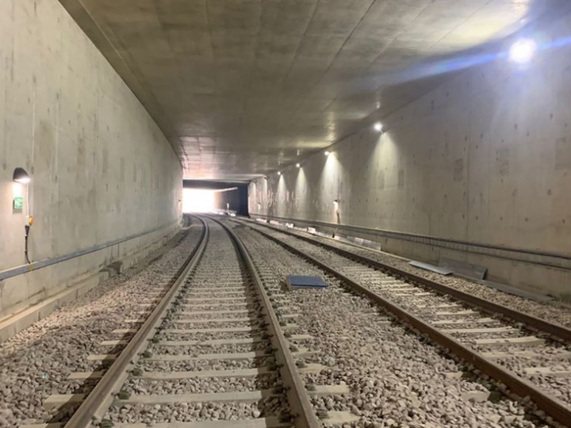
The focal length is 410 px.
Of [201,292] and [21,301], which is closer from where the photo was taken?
[21,301]

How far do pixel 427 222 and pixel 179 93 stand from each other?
8597mm

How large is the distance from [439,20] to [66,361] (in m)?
7.99

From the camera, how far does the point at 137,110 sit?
1356 centimetres

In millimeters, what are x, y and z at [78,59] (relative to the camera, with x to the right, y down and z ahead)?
(-4042, -3020, 7871)

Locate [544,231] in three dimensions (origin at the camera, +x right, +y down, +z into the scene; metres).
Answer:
(4.89, 0.32, 7.77)

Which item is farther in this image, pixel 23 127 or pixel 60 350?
pixel 23 127

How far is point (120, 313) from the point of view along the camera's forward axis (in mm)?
6490

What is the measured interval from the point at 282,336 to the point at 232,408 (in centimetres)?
162

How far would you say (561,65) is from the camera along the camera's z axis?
291 inches

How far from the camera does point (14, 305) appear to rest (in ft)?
18.5

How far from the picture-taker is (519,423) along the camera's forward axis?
10.6 feet

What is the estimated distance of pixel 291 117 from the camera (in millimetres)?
16162

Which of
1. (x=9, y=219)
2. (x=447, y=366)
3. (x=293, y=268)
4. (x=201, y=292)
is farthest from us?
(x=293, y=268)

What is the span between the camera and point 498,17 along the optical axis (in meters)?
7.38

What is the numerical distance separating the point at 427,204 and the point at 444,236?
133cm

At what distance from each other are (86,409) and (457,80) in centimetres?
1091

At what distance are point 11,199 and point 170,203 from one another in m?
19.1

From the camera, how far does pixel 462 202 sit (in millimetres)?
10472

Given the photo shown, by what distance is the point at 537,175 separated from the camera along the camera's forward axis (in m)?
7.97

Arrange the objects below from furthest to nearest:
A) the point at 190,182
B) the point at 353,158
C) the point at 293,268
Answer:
the point at 190,182 → the point at 353,158 → the point at 293,268

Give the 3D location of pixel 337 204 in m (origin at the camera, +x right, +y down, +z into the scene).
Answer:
(2.77, -0.49, 21.83)

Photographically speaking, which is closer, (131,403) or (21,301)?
(131,403)
